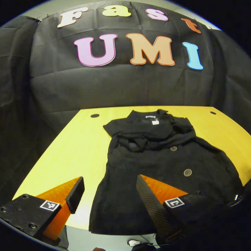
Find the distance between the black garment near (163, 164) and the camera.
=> 0.279 m
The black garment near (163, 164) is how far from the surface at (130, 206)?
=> 0.157 m
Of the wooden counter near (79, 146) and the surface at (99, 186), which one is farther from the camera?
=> the wooden counter near (79, 146)
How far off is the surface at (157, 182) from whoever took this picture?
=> 0.113 m
